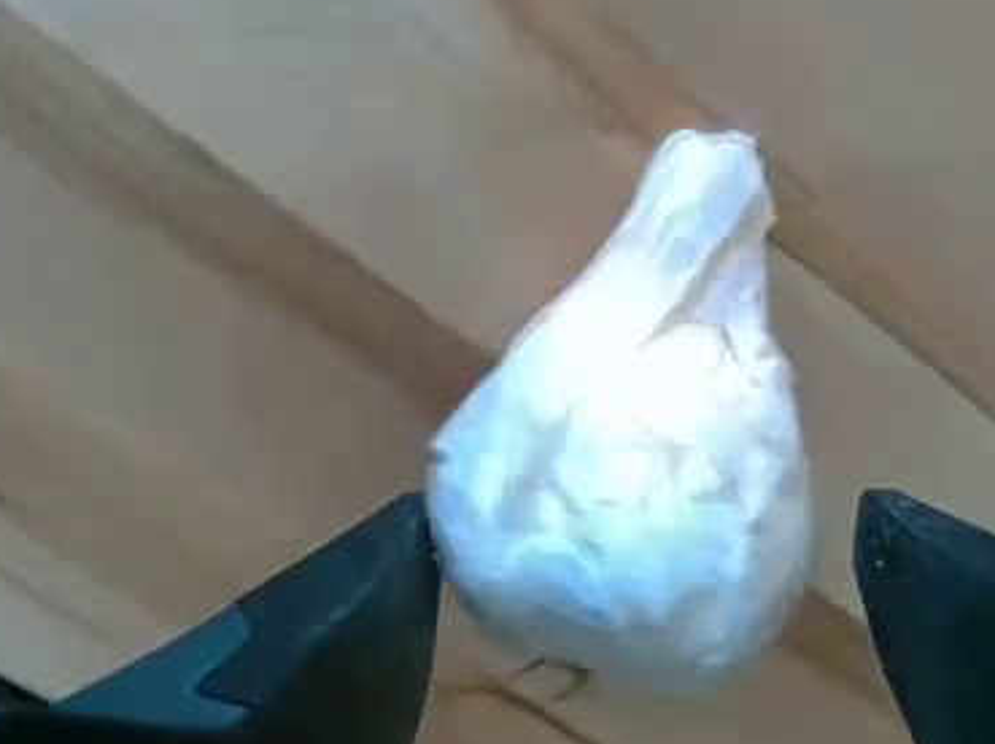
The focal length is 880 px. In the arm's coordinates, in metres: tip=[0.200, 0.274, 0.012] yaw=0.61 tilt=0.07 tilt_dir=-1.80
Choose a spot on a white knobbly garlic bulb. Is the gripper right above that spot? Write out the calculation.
White knobbly garlic bulb: pixel (616, 473)
Where the gripper would land: (669, 529)
Gap right in the picture ≈ -0.006 m
Gap up in the picture ≈ 0.015 m
Picture right, in the arm's axes = (cos(yaw), sin(yaw)) = (cos(0.61), sin(0.61)) = (0.820, 0.573)
Picture up, in the arm's axes = (-sin(yaw), cos(yaw)) = (-0.573, 0.820)
Move = gap right × picture right + gap up × picture up = -0.006 × (0.820, 0.573) + 0.015 × (-0.573, 0.820) = (-0.014, 0.009) m
Goal = tip + move = (0.200, 0.274) + (-0.014, 0.009) = (0.186, 0.283) m
Distance to move = √((-0.014)² + 0.009²) = 0.017 m
Lined up (within 0.02 m)? 0.017 < 0.02, so yes
